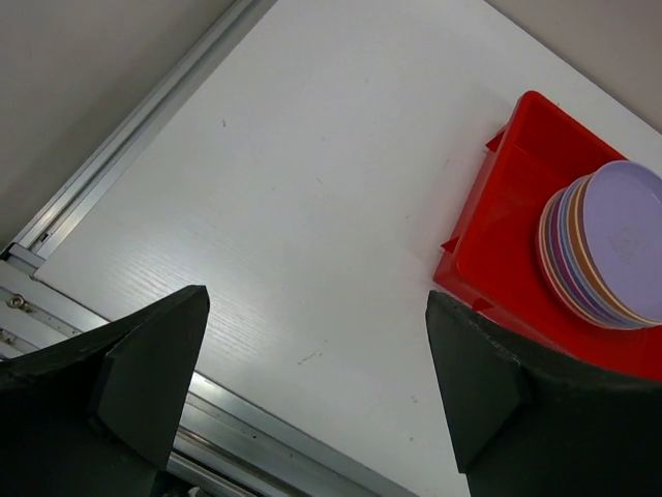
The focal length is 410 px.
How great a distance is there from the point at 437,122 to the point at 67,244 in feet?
1.507

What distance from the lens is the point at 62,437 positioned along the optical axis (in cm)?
7.1

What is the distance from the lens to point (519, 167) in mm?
569

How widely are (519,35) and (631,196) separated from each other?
0.322 meters

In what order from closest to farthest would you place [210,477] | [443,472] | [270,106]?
[210,477], [443,472], [270,106]

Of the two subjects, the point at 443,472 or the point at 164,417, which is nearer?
the point at 164,417

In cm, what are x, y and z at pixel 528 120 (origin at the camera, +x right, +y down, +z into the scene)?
(26.3, -17.5, 53.7)

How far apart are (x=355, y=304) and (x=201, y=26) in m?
0.396

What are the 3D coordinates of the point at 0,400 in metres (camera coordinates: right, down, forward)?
(-0.048, 0.022, 0.059)

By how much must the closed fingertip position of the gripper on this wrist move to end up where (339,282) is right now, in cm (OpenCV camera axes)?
(1.6, 1.6, 30.0)

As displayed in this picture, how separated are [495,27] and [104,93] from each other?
578 mm

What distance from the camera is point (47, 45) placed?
32.6 centimetres

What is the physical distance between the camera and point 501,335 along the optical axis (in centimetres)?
9.7

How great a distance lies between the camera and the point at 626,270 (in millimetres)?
481

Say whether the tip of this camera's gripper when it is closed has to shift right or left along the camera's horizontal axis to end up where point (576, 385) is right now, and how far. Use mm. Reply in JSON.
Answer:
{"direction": "right", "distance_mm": 45}

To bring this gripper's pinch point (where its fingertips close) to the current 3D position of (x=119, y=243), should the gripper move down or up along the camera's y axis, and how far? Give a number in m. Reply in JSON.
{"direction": "up", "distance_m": 0.025}

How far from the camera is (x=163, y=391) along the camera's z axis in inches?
4.49

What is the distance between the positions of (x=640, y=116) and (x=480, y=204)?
0.497m

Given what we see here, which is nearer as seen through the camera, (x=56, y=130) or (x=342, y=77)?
(x=56, y=130)

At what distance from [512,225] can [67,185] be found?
0.522 meters

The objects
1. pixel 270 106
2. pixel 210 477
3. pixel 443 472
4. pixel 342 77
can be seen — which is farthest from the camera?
pixel 342 77

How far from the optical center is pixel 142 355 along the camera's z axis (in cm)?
10.0

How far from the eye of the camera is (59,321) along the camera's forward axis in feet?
1.216

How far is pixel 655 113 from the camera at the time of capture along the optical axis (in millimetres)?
688

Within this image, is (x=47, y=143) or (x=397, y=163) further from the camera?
(x=397, y=163)

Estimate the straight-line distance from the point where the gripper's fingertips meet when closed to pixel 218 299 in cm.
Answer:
28.2

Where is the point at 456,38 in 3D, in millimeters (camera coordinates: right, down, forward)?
(189, -321, 606)
